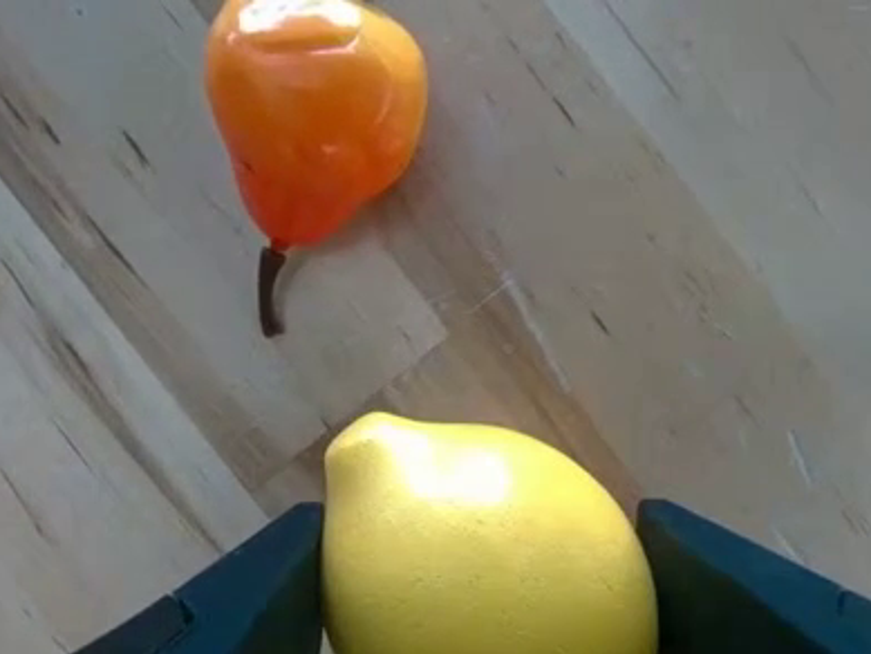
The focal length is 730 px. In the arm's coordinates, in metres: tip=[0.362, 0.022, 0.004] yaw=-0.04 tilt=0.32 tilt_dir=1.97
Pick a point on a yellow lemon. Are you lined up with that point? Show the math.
Yellow lemon: at (491, 594)
Going straight down, the gripper lands at: (495, 527)
Error right in the image ≈ 0.000 m
Error up in the image ≈ -0.002 m
Image right, in the arm's axes = (cos(yaw), sin(yaw)) = (cos(-0.04), sin(-0.04)) = (0.999, -0.040)
Image up, in the arm's axes = (-sin(yaw), cos(yaw)) = (0.040, 0.999)
Move = error right · image right + error up · image up = 0.000 · (0.999, -0.040) + (-0.002) · (0.040, 0.999) = (0.000, -0.002) m
New position = tip + move = (0.362, 0.022) + (0.000, -0.002) = (0.362, 0.020) m
Distance to move = √(0.000² + (-0.002)²) = 0.002 m
Lined up (within 0.02 m)? 0.002 < 0.02, so yes
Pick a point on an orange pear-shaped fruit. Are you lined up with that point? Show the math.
Orange pear-shaped fruit: at (314, 101)
Going straight down, the gripper lands at: (495, 527)
Error right in the image ≈ -0.024 m
Error up in the image ≈ 0.058 m
Image right, in the arm's axes = (cos(yaw), sin(yaw)) = (cos(-0.04), sin(-0.04)) = (0.999, -0.040)
Image up, in the arm's axes = (-sin(yaw), cos(yaw)) = (0.040, 0.999)
Move = error right · image right + error up · image up = -0.024 · (0.999, -0.040) + 0.058 · (0.040, 0.999) = (-0.022, 0.059) m
New position = tip + move = (0.362, 0.022) + (-0.022, 0.059) = (0.340, 0.081) m
Distance to move = √((-0.022)² + 0.059²) = 0.063 m
Lined up (within 0.02 m)? 0.063 ≥ 0.02, so no
